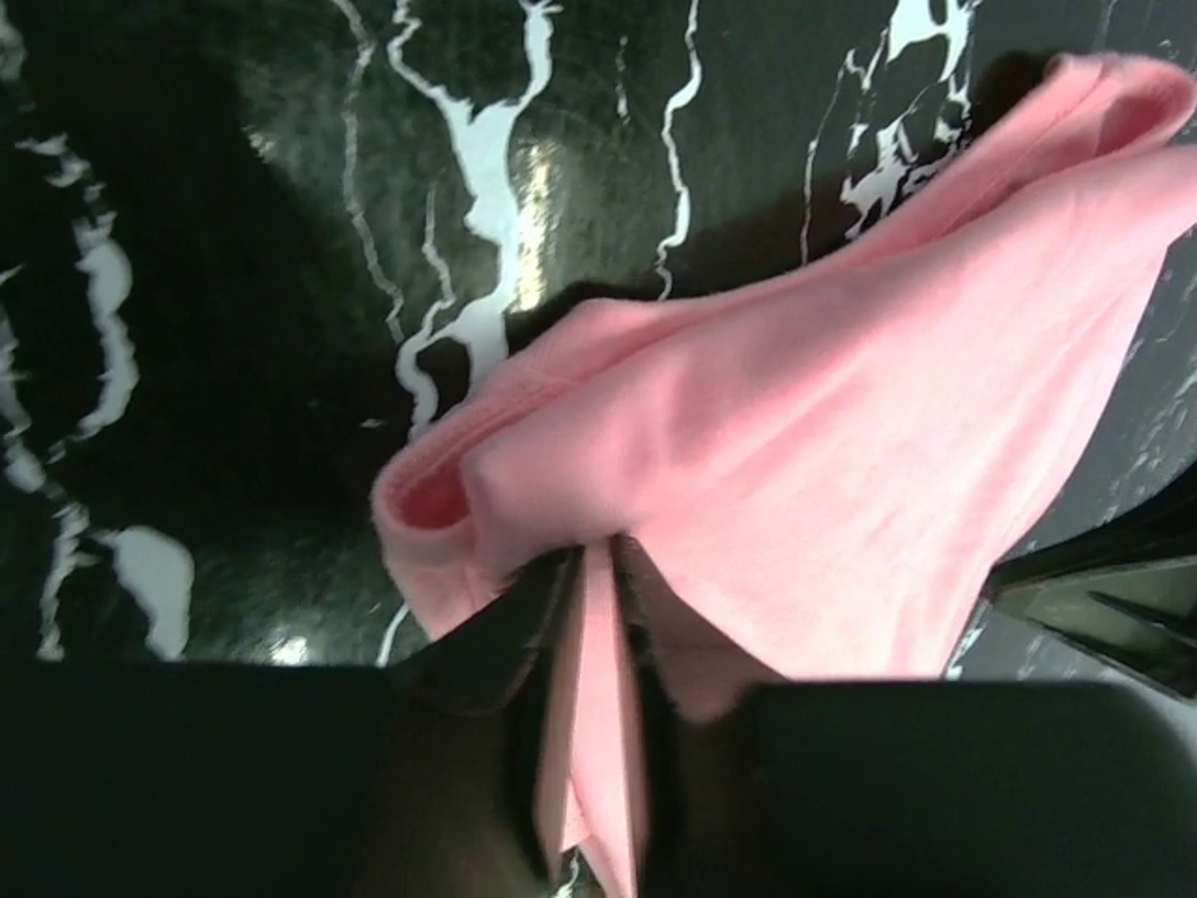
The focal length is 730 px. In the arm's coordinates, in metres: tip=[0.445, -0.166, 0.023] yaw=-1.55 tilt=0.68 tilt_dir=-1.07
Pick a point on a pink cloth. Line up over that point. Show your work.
Pink cloth: at (825, 440)
Going straight down, the gripper lands at: (591, 550)
Gap right in the picture ≈ 0.070 m
Gap up in the picture ≈ 0.003 m
Picture right, in the arm's axes = (cos(yaw), sin(yaw)) = (cos(-1.55), sin(-1.55)) = (0.021, -1.000)
Picture up, in the arm's axes = (-sin(yaw), cos(yaw)) = (1.000, 0.021)
Move = gap right · picture right + gap up · picture up = 0.070 · (0.021, -1.000) + 0.003 · (1.000, 0.021) = (0.004, -0.070) m
Target = tip + move = (0.445, -0.166) + (0.004, -0.070) = (0.449, -0.236) m
Length of the move = √(0.004² + (-0.070)²) = 0.070 m
Already lined up (within 0.02 m)? 0.070 ≥ 0.02, so no
